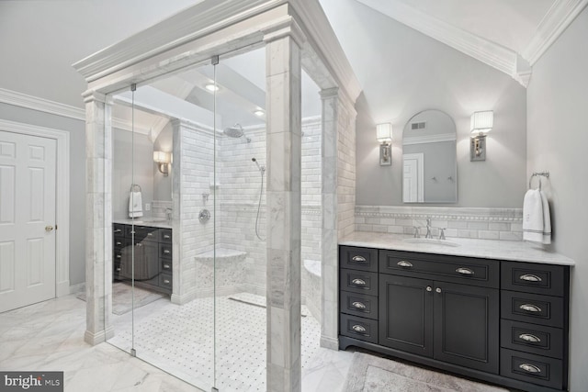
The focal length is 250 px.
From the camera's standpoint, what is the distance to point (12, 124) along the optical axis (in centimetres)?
304

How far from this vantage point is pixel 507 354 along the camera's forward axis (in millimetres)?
1815

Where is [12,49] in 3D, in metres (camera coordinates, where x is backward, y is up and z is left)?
(-2.63, 1.52, 2.91)

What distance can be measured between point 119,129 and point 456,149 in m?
3.34

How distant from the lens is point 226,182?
195cm

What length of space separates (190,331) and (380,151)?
258 cm

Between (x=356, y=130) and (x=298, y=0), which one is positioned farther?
(x=356, y=130)

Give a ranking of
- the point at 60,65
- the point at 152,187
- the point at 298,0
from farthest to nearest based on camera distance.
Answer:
1. the point at 60,65
2. the point at 152,187
3. the point at 298,0

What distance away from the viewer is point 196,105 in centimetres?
202

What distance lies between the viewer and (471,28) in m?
2.27

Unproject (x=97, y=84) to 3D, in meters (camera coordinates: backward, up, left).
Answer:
(-2.36, 1.04, 1.81)

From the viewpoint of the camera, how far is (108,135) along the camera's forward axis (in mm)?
2434

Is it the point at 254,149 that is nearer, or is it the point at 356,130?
the point at 254,149

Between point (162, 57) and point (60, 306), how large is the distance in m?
3.35

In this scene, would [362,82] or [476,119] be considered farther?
[362,82]

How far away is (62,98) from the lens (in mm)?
3320

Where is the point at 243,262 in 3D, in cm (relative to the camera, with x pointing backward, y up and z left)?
(-199, -52, 39)

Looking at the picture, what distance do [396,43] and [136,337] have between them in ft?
13.1

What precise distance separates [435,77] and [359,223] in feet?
5.81

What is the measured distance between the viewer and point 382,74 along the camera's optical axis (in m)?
2.91

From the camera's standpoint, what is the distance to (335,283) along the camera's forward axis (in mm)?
2352

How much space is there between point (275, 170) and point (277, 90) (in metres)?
0.45

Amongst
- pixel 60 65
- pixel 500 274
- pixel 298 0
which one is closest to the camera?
pixel 298 0
